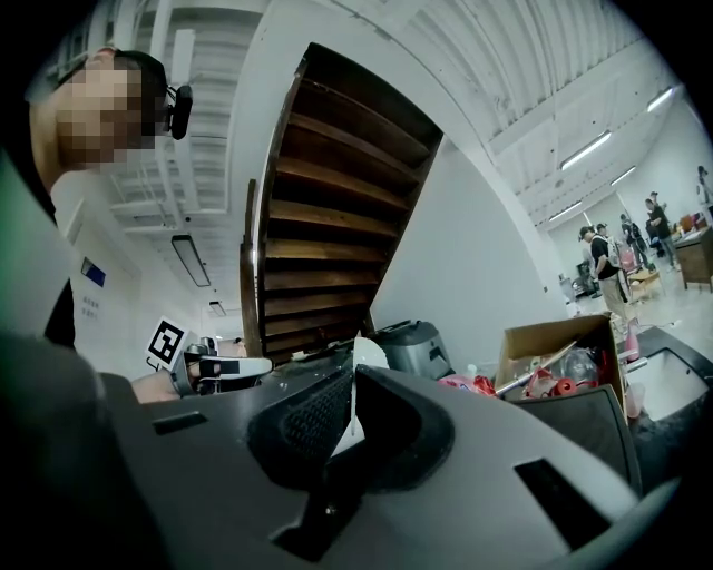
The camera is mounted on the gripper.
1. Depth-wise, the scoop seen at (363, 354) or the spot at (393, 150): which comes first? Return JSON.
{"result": "scoop seen at (363, 354)"}
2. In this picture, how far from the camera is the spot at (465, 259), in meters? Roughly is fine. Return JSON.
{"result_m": 1.20}
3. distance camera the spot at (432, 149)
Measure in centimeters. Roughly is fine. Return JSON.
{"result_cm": 118}
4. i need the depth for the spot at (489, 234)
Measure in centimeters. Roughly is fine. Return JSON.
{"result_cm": 104}
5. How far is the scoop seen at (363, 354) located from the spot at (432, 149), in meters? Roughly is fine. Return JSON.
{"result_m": 1.78}
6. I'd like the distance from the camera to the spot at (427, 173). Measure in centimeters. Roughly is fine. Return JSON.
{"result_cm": 129}
